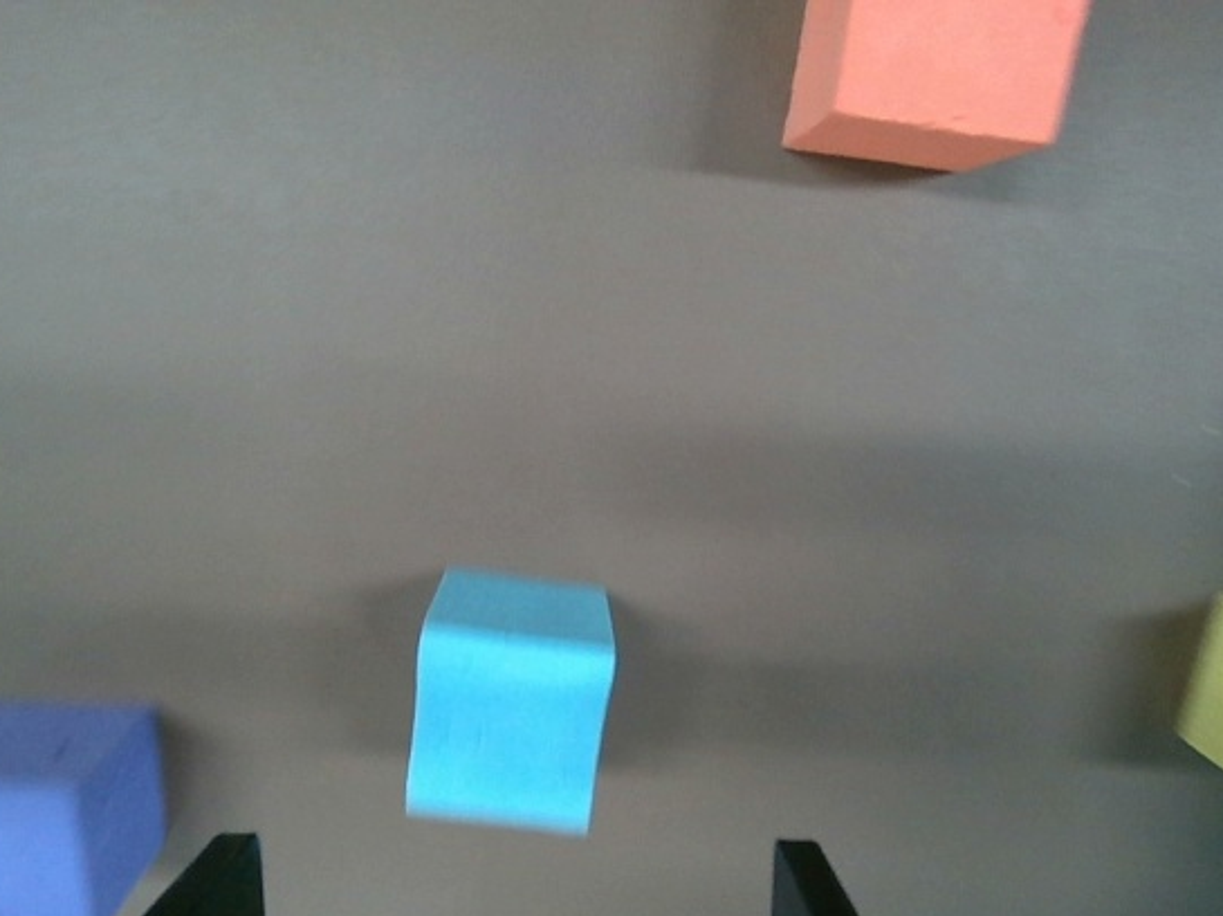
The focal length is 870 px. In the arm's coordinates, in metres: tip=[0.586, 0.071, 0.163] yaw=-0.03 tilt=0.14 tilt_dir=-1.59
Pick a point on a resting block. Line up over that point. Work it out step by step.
Resting block: pixel (515, 652)
Spot straight below the gripper: (542, 653)
Offset right in the image ~ -0.008 m
Offset up in the image ~ 0.000 m
Image right, in the arm's axes = (cos(yaw), sin(yaw)) = (cos(-0.03), sin(-0.03)) = (1.000, -0.030)
Image up, in the arm's axes = (-sin(yaw), cos(yaw)) = (0.030, 1.000)
Move = offset right * image right + offset up * image up = -0.008 * (1.000, -0.030) + 0.000 * (0.030, 1.000) = (-0.008, 0.000) m
New position = tip + move = (0.586, 0.071) + (-0.008, 0.000) = (0.578, 0.071) m
Length of the move = sqrt((-0.008)**2 + 0.000**2) = 0.008 m
Lined up to begin with (within 0.02 m)? 0.008 < 0.02, so yes
